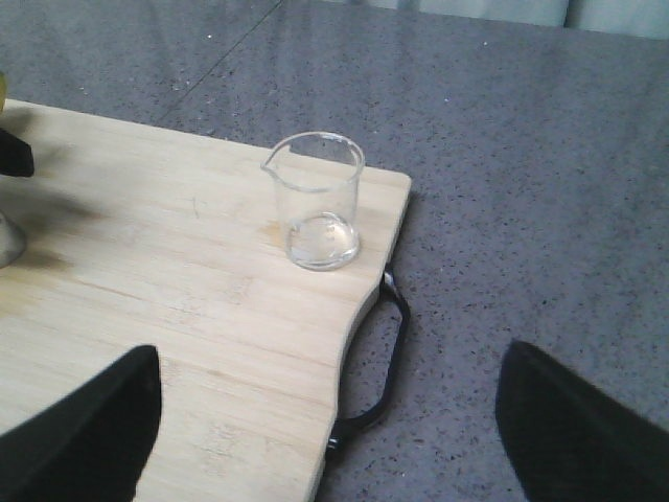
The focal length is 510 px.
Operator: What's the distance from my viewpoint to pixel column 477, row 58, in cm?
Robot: 51 centimetres
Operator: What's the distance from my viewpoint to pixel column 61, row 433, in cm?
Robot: 8 centimetres
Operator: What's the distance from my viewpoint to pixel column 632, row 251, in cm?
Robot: 32 centimetres
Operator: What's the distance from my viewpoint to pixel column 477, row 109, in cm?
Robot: 44 centimetres
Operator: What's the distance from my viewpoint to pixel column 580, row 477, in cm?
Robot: 8 centimetres
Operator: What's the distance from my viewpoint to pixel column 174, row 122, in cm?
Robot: 42 centimetres
